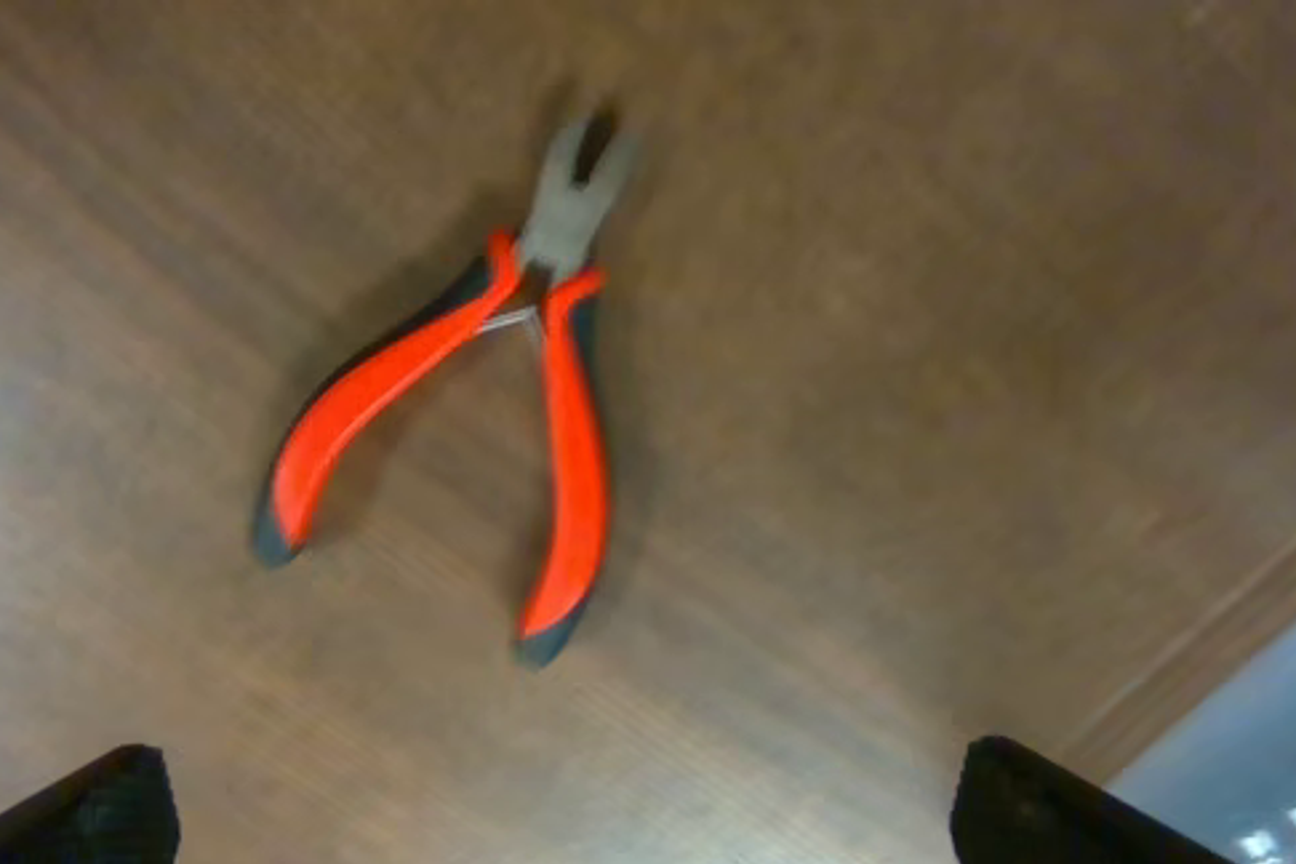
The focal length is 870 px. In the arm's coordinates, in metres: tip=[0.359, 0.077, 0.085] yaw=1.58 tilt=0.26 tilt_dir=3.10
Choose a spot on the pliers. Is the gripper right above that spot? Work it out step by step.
Pliers: pixel (588, 158)
Where the gripper would land: (560, 566)
Error right in the image ≈ 0.005 m
Error up in the image ≈ 0.083 m
Image right, in the arm's axes = (cos(yaw), sin(yaw)) = (cos(1.58), sin(1.58)) = (-0.009, 1.000)
Image up, in the arm's axes = (-sin(yaw), cos(yaw)) = (-1.000, -0.009)
Move = error right × image right + error up × image up = 0.005 × (-0.009, 1.000) + 0.083 × (-1.000, -0.009) = (-0.083, 0.004) m
New position = tip + move = (0.359, 0.077) + (-0.083, 0.004) = (0.276, 0.081) m
Length of the move = √((-0.083)² + 0.004²) = 0.083 m
Lined up (within 0.02 m)? 0.083 ≥ 0.02, so no
